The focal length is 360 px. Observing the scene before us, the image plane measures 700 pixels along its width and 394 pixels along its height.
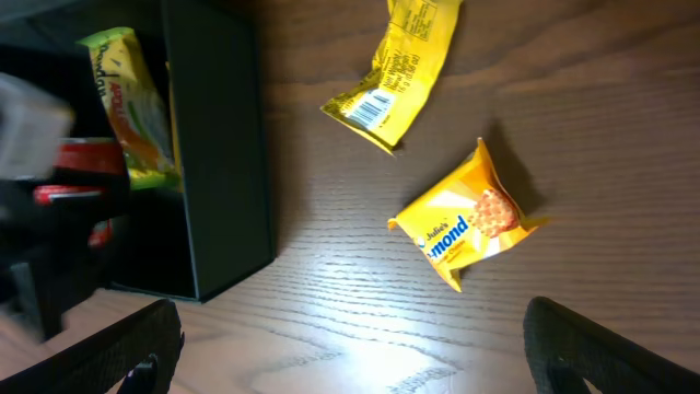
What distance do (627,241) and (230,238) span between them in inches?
9.17

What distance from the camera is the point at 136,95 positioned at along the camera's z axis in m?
0.260

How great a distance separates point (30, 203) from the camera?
18.5 cm

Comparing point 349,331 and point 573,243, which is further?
point 349,331

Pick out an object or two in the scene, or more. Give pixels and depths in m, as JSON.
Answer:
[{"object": "yellow-orange snack packet", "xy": [465, 219], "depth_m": 0.198}, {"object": "yellow wrapper", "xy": [399, 66], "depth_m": 0.188}]

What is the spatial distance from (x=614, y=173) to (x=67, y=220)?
0.974 feet

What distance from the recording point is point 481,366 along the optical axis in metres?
0.235

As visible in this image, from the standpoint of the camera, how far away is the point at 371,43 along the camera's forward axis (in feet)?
0.747

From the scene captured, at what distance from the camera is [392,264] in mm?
247

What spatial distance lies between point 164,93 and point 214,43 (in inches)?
3.51

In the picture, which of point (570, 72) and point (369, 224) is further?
point (369, 224)

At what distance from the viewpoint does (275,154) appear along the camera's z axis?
10.49 inches

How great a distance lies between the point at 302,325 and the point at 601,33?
0.888 feet

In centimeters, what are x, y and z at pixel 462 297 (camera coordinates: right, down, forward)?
(7.6, 6.7, 23.3)

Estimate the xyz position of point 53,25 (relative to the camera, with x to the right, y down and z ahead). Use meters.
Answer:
(-0.204, -0.118, 0.244)

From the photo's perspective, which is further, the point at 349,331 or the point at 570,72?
the point at 349,331

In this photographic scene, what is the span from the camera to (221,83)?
227mm

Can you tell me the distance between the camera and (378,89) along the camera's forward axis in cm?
19.0
